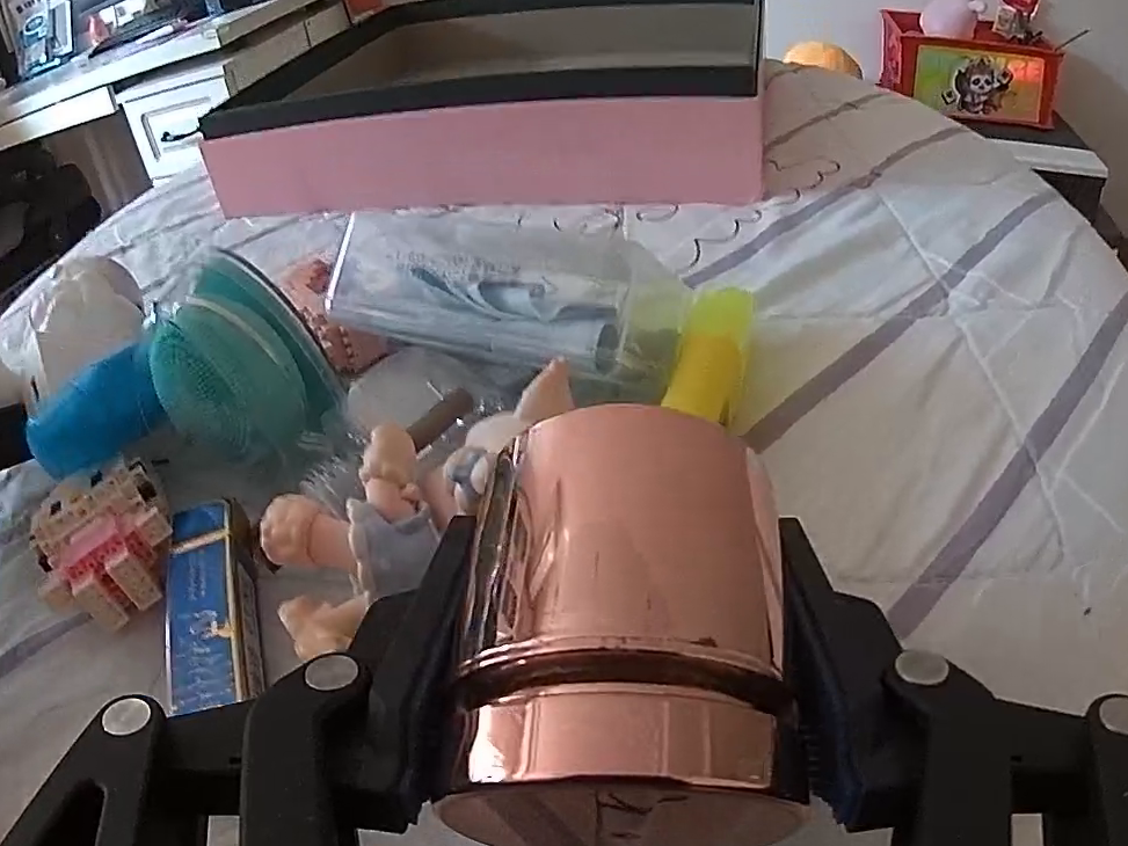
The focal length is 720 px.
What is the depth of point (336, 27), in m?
1.301
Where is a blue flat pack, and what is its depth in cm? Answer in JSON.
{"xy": [211, 620], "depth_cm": 13.4}
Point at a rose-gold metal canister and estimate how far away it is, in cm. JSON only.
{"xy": [634, 643], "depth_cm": 7.5}
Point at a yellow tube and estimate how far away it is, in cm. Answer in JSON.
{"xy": [710, 365], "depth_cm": 17.7}
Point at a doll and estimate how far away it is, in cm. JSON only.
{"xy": [368, 527], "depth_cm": 13.0}
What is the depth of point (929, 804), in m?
0.053
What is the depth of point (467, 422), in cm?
19.6
